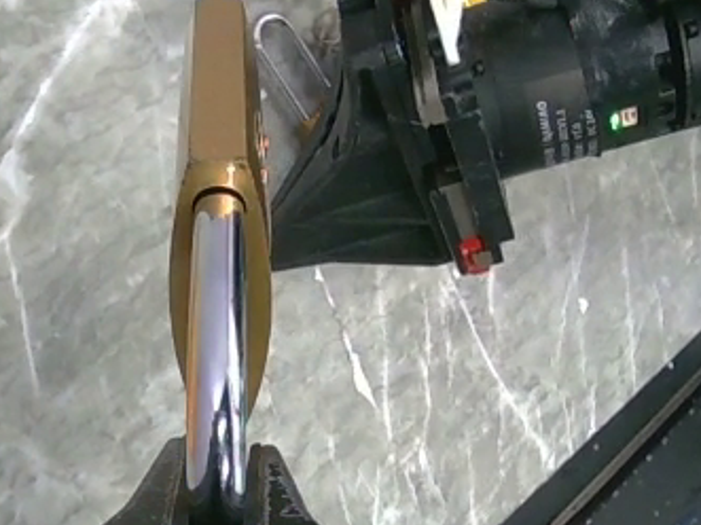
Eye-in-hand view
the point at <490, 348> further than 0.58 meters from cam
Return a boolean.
false
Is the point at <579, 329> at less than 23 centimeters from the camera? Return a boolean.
false
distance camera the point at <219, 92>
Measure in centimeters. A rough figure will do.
It's 13 centimeters away.
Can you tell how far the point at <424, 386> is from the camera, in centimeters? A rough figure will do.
That's 42 centimeters.
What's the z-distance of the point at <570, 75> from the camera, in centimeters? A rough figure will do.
Estimated at 26 centimeters.
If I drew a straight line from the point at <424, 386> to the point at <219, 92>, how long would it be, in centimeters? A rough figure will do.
Around 31 centimeters.
